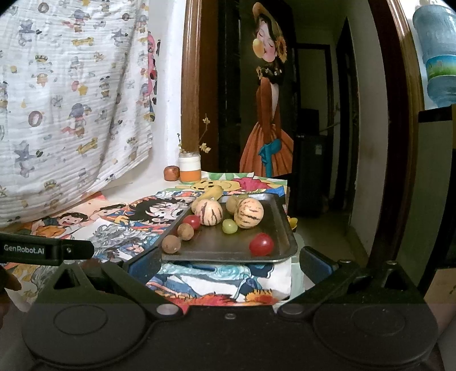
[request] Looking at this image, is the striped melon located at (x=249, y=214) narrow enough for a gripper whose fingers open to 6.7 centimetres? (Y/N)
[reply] Y
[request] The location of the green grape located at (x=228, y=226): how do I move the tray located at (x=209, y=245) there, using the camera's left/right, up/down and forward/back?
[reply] 2.9 centimetres right; 2.6 centimetres up; 3.1 centimetres forward
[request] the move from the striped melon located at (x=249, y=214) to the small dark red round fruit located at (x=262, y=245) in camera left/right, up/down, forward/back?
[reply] 1.0 centimetres right; 3.4 centimetres down; 8.0 centimetres back
